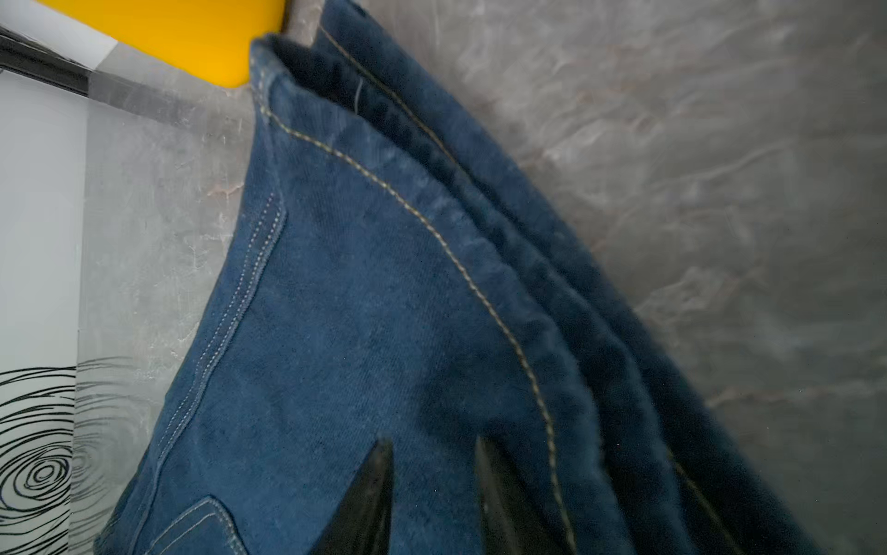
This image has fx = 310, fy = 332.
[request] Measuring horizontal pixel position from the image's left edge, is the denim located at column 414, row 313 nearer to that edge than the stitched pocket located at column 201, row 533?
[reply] No.
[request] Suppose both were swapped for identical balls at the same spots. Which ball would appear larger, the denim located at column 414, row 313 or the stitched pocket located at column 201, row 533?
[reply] The denim.
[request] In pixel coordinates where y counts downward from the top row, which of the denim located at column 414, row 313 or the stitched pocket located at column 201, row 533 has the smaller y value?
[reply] The denim.
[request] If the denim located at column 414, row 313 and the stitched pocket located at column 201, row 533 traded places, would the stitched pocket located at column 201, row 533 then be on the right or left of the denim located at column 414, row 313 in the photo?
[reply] Right.
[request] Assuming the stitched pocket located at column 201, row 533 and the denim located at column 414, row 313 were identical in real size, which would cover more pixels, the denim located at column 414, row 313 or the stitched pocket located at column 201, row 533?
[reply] The denim.
